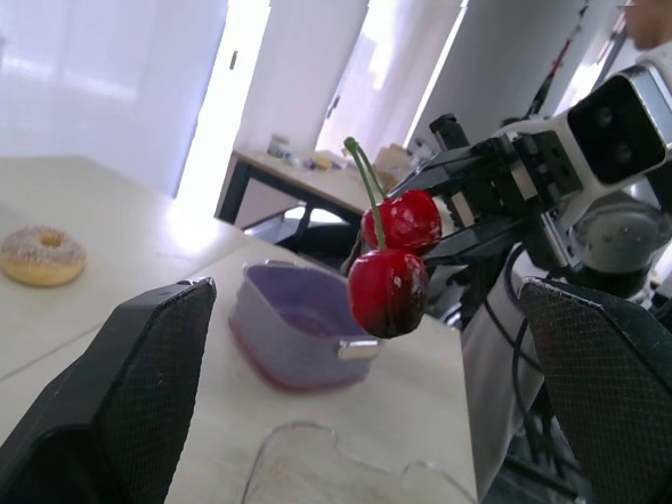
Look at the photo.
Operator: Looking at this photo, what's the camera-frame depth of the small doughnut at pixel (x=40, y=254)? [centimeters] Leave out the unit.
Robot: 43.4
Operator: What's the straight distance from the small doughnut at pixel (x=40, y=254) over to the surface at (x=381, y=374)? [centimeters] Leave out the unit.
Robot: 39.1
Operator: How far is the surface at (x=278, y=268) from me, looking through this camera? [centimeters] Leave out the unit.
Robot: 53.6
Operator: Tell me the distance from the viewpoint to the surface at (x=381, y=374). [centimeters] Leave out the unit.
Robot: 54.0
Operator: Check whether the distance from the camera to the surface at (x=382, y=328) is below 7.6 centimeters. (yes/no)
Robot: no
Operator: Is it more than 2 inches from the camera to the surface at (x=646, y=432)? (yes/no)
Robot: yes
